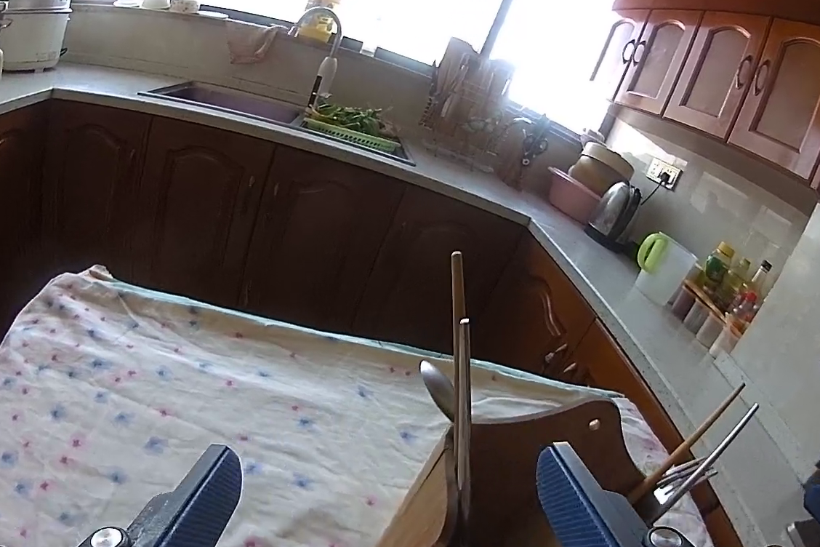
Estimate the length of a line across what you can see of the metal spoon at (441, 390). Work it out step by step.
Physical size ≈ 2.9 cm
Endpoints: (426, 361), (454, 413)
Size in the image = √((454 - 426)² + (413 - 361)²) = 59 px
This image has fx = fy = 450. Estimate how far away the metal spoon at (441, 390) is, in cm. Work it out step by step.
Distance from the camera = focal length × physical size / size in the image = 450 × 2.9 / 59 = 22.1 cm
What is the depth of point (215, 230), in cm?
116.4
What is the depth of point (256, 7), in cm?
140.5
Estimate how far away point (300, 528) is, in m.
0.29
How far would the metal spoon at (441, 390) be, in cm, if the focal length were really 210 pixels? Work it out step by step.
Distance from the camera = focal length × physical size / size in the image = 210 × 2.9 / 59 = 10.3 cm
